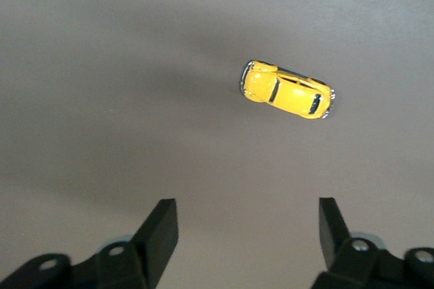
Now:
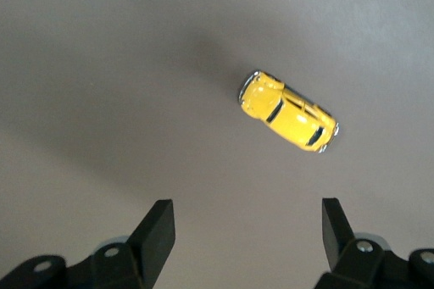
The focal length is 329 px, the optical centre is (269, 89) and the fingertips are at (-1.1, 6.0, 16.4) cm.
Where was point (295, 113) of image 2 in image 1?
[292, 88]
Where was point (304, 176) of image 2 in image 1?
[315, 144]
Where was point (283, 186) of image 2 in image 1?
[297, 157]
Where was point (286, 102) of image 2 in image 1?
[282, 81]
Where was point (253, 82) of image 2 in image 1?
[249, 71]
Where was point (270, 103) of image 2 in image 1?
[269, 85]
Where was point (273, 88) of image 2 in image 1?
[268, 72]
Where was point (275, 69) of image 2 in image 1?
[266, 56]
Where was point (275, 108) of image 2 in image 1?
[273, 89]
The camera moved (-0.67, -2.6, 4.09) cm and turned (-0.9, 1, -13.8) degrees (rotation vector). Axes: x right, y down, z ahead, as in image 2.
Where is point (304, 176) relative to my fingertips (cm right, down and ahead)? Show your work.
Match in image 1: (315, 144)
Lens distortion: small
Without the rotation = (315, 144) rotated by (0.9, -1, 13.8) degrees = (295, 147)
Parallax in y = 147 - 176 = -29 px
Pixels from centre = 147 - 89 = 58 px
Depth = (focal length * move down - pixels from centre * move ahead) / parallax = (329 * (-2.6) - 58 * 4.09) / (-29) = (-855.4 - 237.22) / (-29) = -1092.62 / (-29) = 37.7 cm
Right of the camera = (x - centre x) * depth / focal length = (304 - 269) * 37.7 / 329 = 4.0 cm
Down from the camera = (y - centre y) * depth / focal length = (176 - 89) * 37.7 / 329 = 10.0 cm
Offset = (right, down, depth) - fingertips = (4.0, 10.0, 37.7) - (-1.1, 6.0, 16.4) = (5.1, 4.0, 21.3) cm
Would the fingertips close on that exact spot? no
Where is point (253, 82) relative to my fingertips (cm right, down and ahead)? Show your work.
Match in image 1: (249, 71)
Lens distortion: small
Without the rotation = (249, 71) rotated by (0.9, -1, 13.8) degrees = (249, 61)
Parallax in y = 61 - 82 = -21 px
Pixels from centre = 61 - 89 = -28 px
Depth = (focal length * move down - pixels from centre * move ahead) / parallax = (329 * (-2.6) - (-28) * 4.09) / (-21) = (-855.4 - (-114.52)) / (-21) = -740.88 / (-21) = 35.3 cm
Right of the camera = (x - centre x) * depth / focal length = (253 - 269) * 35.3 / 329 = -1.7 cm
Down from the camera = (y - centre y) * depth / focal length = (82 - 89) * 35.3 / 329 = -0.8 cm
Offset = (right, down, depth) - fingertips = (-1.7, -0.8, 35.3) - (-1.1, 6.0, 16.4) = (-0.6, -6.8, 18.9) cm
Would the fingertips close on that exact spot? no
